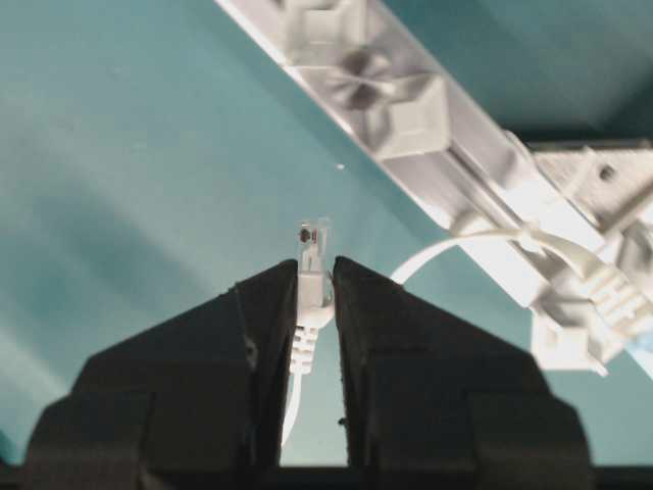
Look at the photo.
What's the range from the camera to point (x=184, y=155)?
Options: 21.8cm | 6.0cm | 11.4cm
21.8cm
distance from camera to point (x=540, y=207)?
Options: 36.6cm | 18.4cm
18.4cm
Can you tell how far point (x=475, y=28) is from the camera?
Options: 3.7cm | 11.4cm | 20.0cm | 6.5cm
20.0cm
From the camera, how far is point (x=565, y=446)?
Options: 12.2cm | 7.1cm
7.1cm
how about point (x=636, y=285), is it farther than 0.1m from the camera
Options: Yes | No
Yes
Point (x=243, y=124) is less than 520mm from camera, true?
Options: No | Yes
Yes
